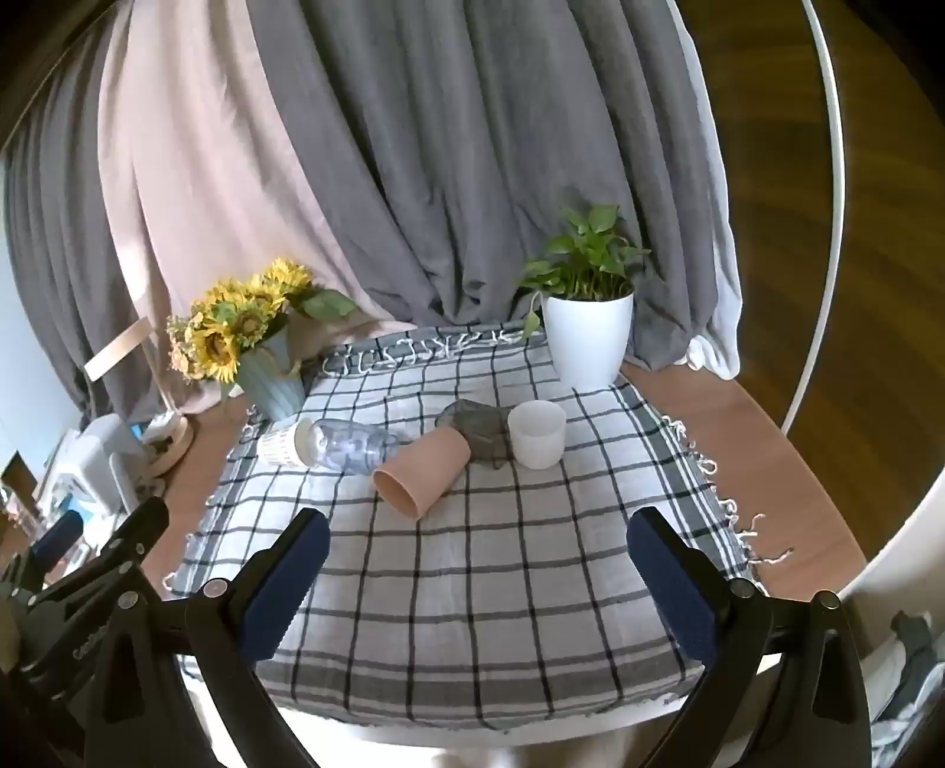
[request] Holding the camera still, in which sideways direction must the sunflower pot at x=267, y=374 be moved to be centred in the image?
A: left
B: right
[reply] B
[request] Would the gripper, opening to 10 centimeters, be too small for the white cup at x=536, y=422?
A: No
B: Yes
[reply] A
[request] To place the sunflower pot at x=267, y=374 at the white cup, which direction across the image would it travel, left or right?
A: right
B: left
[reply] A
